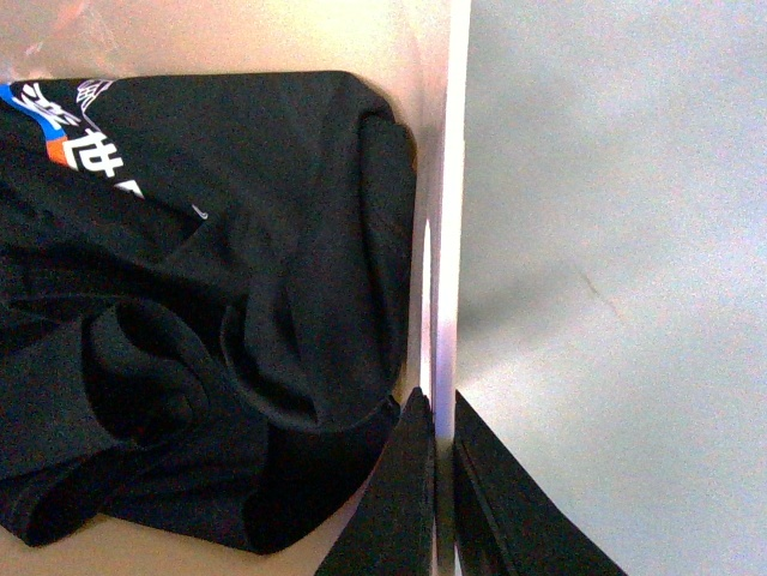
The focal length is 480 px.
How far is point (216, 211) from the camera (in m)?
0.260
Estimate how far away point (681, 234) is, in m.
0.347
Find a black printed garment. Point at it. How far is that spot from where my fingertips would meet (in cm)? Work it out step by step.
Where the fingertips would meet: pixel (421, 401), depth ≈ 10.0 cm
Black printed garment: pixel (206, 228), depth ≈ 25.6 cm
Ahead = object depth - fingertip depth = 25.6 - 10.0 = 15.6 cm
Right of the fingertips ≈ -10.3 cm
Down from the fingertips ≈ -5.8 cm
Straight-line distance = sqrt(ahead^2 + right^2 + down^2) = sqrt(15.6^2 + (-10.3)^2 + (-5.8)^2) = 19.6 cm
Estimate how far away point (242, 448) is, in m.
0.262
